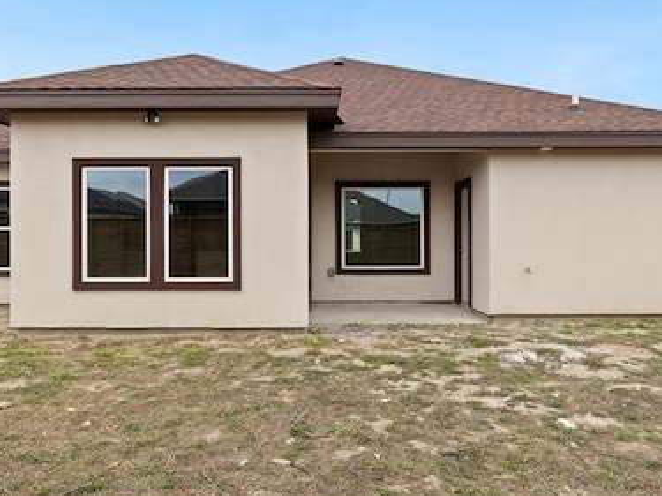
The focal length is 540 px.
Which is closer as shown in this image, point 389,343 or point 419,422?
point 419,422

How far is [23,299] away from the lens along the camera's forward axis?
22.9ft

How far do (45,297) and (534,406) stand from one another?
19.9 feet

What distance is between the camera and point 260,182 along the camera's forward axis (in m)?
7.12

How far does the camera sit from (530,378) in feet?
17.1

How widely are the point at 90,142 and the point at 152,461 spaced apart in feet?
16.7

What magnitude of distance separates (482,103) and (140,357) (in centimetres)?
725

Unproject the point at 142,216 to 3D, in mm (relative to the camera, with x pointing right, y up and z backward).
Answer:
(-2536, 432, -7060)

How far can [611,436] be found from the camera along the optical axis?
379 cm

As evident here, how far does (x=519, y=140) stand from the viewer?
8112 mm

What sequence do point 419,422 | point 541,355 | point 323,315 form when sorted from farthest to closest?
point 323,315, point 541,355, point 419,422

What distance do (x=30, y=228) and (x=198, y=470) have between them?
521 centimetres

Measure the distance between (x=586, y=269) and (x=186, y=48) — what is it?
785 cm

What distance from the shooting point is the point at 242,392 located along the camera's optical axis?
185 inches

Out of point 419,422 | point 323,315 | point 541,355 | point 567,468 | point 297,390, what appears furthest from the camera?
point 323,315

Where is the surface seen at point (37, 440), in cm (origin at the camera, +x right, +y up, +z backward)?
(-201, -131, -358)

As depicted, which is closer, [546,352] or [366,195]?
[546,352]

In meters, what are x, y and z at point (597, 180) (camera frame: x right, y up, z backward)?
(4.06, 1.03, -8.43)

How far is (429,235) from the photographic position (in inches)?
388

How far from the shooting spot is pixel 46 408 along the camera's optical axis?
4.23m

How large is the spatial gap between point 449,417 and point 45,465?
279cm

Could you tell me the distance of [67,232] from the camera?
6.98m

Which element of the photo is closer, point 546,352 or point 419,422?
point 419,422
